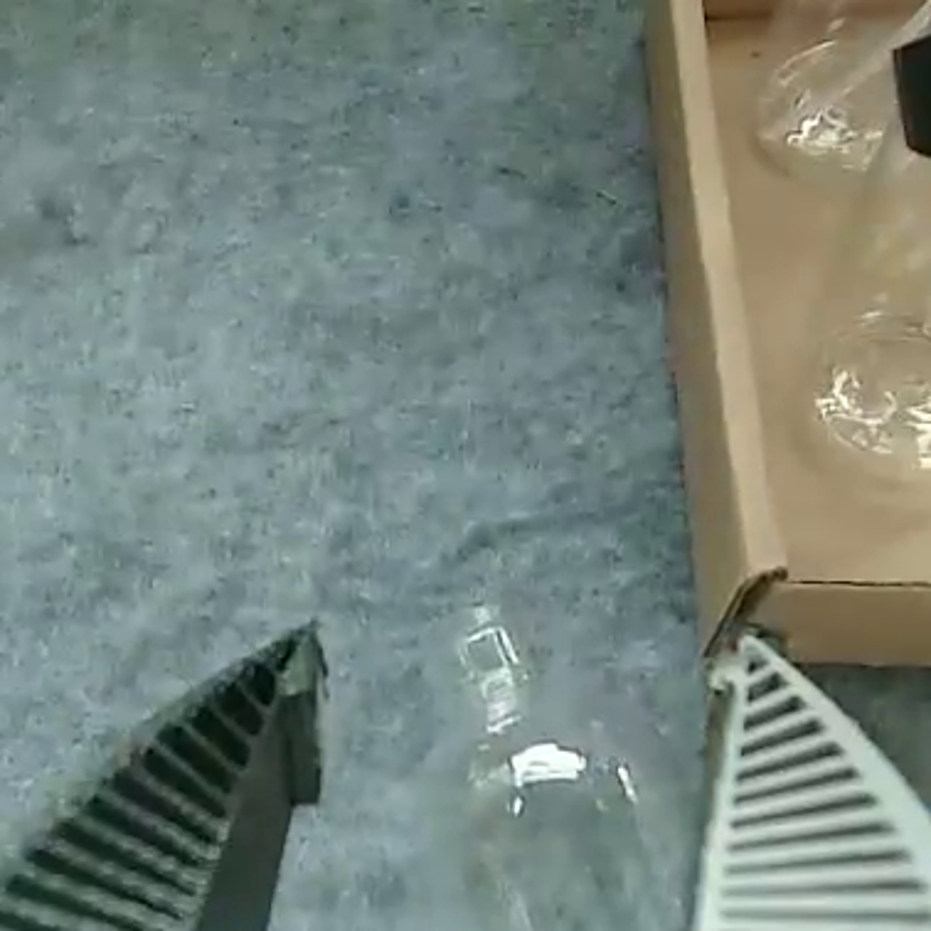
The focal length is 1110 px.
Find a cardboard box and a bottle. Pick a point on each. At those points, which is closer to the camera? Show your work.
Cardboard box: at (838, 580), depth ≈ 15.2 cm
Bottle: at (565, 887), depth ≈ 17.9 cm
Comparison: 15.2 < 17.9
Closer: cardboard box
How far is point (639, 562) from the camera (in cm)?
19.9
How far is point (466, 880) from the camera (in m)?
0.181
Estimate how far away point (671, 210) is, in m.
0.211
